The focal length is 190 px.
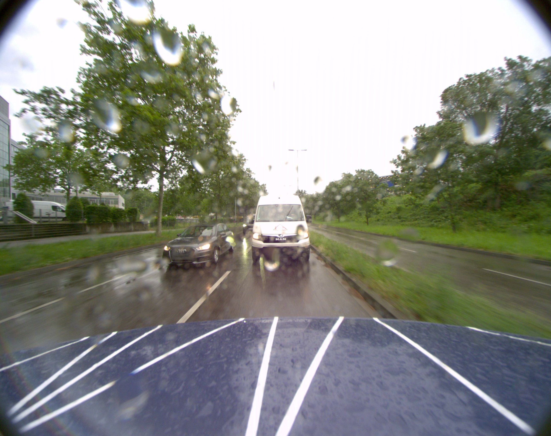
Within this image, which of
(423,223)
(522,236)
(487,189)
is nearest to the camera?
(522,236)

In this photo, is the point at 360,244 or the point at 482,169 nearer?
the point at 360,244

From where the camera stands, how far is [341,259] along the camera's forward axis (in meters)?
5.88

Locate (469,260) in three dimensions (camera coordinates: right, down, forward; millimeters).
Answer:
(10048, 2094, 10054)

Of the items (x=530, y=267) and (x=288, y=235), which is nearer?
(x=288, y=235)

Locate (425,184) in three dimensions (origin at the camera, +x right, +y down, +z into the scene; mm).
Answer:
(11544, -2719, 14950)

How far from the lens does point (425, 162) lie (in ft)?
47.7

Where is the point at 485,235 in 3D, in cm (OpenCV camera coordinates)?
(1432, 106, 1328)

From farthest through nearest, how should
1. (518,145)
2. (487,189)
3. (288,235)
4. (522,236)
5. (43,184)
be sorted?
(43,184)
(487,189)
(518,145)
(522,236)
(288,235)

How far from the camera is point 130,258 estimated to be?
9.99 metres

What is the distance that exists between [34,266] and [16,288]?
3.95 ft

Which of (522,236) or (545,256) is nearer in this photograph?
(545,256)

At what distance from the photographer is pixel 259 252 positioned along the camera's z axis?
6021mm

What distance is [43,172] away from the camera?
92.1ft

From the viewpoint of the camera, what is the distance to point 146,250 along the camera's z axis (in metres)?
10.9

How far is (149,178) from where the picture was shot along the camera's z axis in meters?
18.6

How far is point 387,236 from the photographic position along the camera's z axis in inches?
680

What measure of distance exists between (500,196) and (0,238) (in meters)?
39.8

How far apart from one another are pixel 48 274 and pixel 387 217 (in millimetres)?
37762

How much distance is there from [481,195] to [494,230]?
381 inches

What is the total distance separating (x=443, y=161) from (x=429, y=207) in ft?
54.0

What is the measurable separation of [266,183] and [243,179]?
4155cm

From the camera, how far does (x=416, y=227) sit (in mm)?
22733
